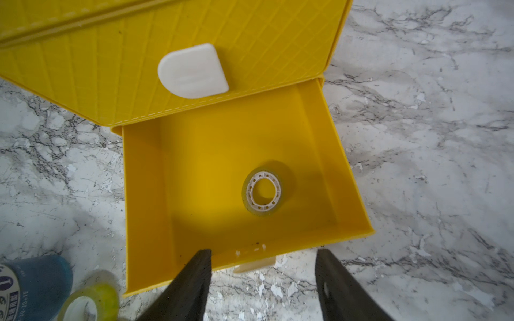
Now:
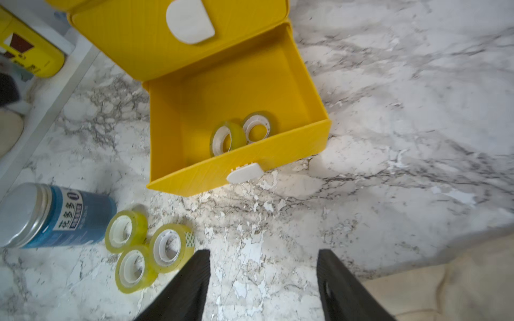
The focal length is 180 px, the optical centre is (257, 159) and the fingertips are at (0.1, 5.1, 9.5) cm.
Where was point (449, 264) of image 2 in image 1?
out of view
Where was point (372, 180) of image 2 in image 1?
[393, 268]
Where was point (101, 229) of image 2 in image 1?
[49, 310]
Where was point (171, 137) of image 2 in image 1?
[152, 190]
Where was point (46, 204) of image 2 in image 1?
out of view
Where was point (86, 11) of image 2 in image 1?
[9, 48]
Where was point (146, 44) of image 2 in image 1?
[120, 92]
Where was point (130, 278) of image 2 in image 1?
out of view
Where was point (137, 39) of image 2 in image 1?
[105, 85]
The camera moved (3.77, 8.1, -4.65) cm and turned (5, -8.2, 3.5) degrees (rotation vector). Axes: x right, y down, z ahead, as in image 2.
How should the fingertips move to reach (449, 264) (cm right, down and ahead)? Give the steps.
Same point in image 1: out of view, so can't triangulate
Estimated depth ≈ 14.6 cm
Right of the camera ≈ 15.5 cm
Down from the camera ≈ 8.0 cm
Offset = (right, down, depth) - fingertips = (15.5, 8.0, 14.6) - (0.1, 5.1, 9.5) = (15.4, 2.9, 5.1) cm
Between the fingers? no
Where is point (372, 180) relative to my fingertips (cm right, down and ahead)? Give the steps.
Same point in image 1: (393, 268)
Lens distortion: small
With the camera's turn undone = (393, 268) rotated by (-5, 8.2, -3.5) degrees = (459, 297)
Parallax in y = 297 - 180 = 117 px
Pixels from centre = 297 - 159 = 138 px
Depth = (focal length × move down - pixels from centre × move ahead) / parallax = (180 × 8.1 - 138 × (-4.65)) / 117 = (1458 - (-641.7)) / 117 = 2099.7 / 117 = 17.9 cm
Right of the camera = (x - centre x) × depth / focal length = (372 - 257) × 17.9 / 180 = 11.4 cm
Down from the camera = (y - centre y) × depth / focal length = (180 - 159) × 17.9 / 180 = 2.1 cm
Offset = (right, down, depth) - fingertips = (11.4, 2.1, 17.9) - (0.1, 5.1, 9.5) = (11.3, -3.0, 8.4) cm
Between the fingers? no
